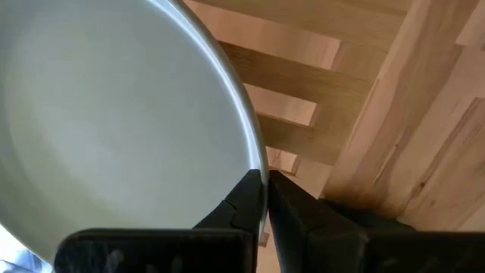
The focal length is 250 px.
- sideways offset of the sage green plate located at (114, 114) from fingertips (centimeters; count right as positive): -7.7
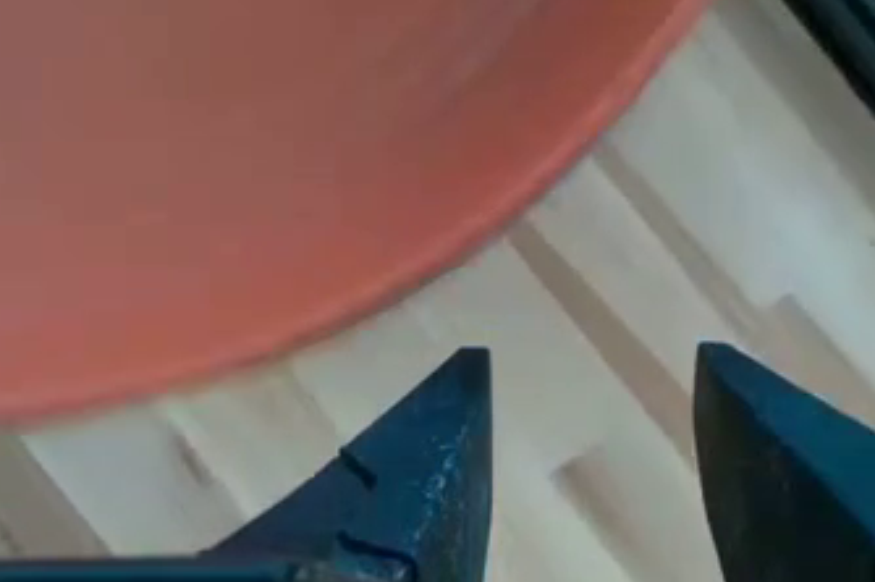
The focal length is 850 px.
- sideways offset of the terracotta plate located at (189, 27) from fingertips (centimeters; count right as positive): -5.7
